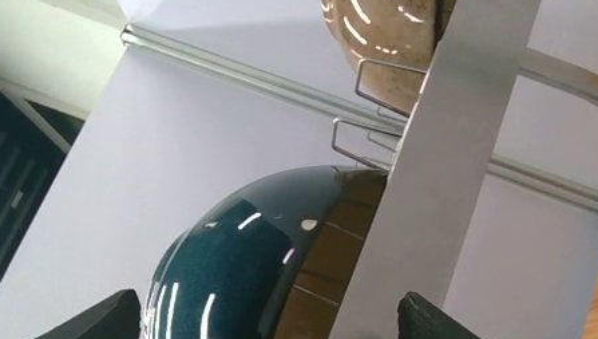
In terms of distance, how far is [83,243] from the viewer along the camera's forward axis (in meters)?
0.993

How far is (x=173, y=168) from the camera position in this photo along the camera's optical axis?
1038mm

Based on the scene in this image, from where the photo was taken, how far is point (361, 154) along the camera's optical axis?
1.029 m

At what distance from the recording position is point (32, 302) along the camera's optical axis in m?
0.959

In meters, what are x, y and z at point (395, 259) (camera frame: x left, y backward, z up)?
(-0.031, -0.185, -0.029)

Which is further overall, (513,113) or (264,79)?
(264,79)

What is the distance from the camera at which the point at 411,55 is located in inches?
9.11

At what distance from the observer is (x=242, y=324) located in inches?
6.52

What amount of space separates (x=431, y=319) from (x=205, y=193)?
92.8cm

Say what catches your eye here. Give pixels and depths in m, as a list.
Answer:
- teal bowl (232, 320): 0.166 m

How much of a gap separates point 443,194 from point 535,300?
2.812 ft

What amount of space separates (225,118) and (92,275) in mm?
363

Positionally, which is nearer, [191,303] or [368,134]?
[191,303]

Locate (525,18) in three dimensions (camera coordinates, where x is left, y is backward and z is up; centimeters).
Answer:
(-8.4, -21.9, 5.5)

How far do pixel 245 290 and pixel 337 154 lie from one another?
34.66 inches

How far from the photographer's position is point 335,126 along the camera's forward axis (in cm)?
105.2

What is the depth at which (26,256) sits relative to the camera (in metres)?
0.985

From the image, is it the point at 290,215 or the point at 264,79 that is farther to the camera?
the point at 264,79
